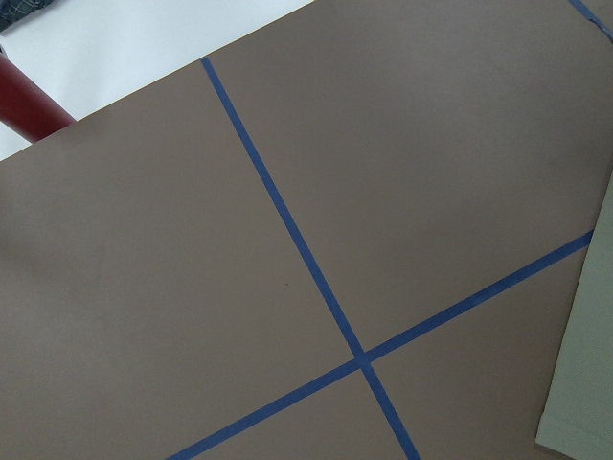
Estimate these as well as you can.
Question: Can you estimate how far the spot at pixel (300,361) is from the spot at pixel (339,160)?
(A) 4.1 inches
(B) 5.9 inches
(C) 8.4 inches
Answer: C

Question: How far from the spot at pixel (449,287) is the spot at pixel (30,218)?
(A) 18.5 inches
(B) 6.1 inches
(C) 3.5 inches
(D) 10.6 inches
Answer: A

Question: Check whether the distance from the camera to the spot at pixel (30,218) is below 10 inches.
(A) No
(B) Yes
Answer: A

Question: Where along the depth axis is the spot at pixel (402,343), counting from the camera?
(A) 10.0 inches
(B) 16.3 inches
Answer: B

